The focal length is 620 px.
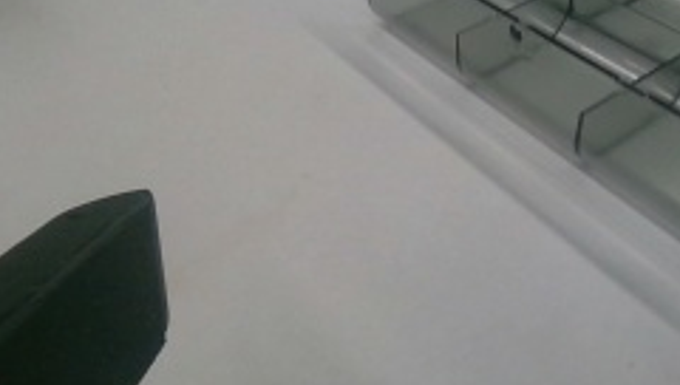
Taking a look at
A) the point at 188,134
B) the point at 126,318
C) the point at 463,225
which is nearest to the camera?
the point at 126,318

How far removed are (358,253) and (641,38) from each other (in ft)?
0.487

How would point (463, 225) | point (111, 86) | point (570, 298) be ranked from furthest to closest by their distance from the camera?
point (111, 86) → point (463, 225) → point (570, 298)

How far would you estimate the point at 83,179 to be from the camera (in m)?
0.224

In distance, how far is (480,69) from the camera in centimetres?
21.8

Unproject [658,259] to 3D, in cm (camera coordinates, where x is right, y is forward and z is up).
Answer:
(9.3, 17.3, -2.0)

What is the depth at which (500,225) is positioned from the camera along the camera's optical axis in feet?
0.620

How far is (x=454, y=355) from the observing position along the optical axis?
0.161 m

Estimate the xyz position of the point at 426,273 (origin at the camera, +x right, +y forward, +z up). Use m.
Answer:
(0.026, 0.179, -0.023)

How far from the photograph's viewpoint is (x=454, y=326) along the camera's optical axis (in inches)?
6.54

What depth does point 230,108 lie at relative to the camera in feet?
0.800

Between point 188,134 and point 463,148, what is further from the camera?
point 188,134

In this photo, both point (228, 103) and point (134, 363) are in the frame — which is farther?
point (228, 103)

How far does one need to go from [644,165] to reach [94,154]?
18.8 centimetres

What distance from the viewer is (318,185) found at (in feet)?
0.686

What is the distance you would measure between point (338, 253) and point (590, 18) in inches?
5.87

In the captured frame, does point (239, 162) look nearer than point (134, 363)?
No

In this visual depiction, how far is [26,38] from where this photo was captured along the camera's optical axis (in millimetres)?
297

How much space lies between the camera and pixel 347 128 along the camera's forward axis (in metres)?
0.228

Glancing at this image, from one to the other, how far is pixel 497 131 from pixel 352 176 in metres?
0.056

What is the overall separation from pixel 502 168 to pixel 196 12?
6.80 inches

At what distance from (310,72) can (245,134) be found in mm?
43

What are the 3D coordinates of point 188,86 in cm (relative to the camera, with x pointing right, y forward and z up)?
(-6.1, 25.7, 4.4)
